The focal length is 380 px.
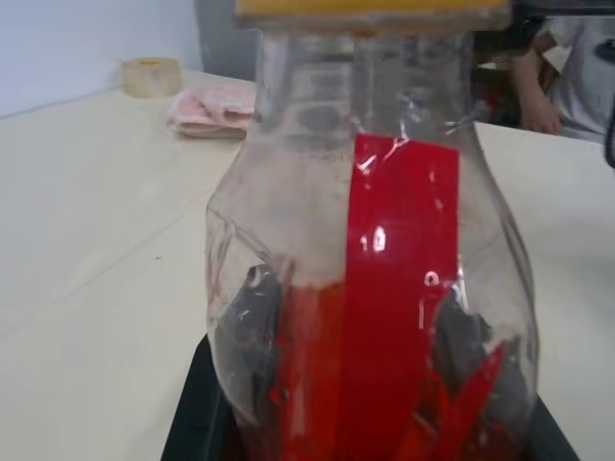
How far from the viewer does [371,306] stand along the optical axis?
0.071 meters

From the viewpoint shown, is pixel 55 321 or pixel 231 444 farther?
pixel 55 321

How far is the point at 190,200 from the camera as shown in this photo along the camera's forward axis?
0.377 metres

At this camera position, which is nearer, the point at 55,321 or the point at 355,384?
the point at 355,384

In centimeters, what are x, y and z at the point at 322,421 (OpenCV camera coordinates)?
(0.3, 3.2, 6.5)

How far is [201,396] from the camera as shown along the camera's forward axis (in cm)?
6.5

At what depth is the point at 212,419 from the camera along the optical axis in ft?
0.205

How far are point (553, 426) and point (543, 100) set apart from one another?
1.113 meters

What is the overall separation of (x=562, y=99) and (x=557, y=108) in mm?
23

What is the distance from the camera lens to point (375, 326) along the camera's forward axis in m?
0.069

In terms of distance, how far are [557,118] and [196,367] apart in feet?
3.759

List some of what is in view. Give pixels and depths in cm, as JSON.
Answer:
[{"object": "person", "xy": [567, 67], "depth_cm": 93.5}]

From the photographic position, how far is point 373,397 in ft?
0.215

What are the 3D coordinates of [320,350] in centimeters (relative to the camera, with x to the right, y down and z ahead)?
(0.2, 2.1, 6.8)

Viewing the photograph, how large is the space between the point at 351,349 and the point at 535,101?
1.122m

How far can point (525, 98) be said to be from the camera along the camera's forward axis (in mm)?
973

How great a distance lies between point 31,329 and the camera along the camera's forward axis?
249 millimetres

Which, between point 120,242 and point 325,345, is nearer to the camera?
point 325,345
